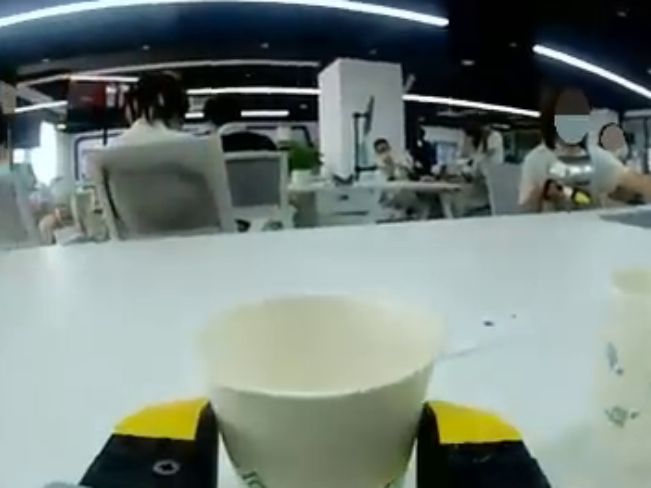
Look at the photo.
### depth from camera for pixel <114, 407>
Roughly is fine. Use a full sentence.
Pixel <114, 407> appears at a camera distance of 0.20 m.

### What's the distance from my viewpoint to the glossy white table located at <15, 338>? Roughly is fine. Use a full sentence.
The depth of the glossy white table located at <15, 338> is 0.28 m.

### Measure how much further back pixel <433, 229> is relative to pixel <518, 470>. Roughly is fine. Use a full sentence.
Measured from the camera, pixel <433, 229> sits behind pixel <518, 470> by 0.73 m.

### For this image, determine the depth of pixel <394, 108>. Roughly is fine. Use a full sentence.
From where the picture was taken, pixel <394, 108> is about 4.98 m away.

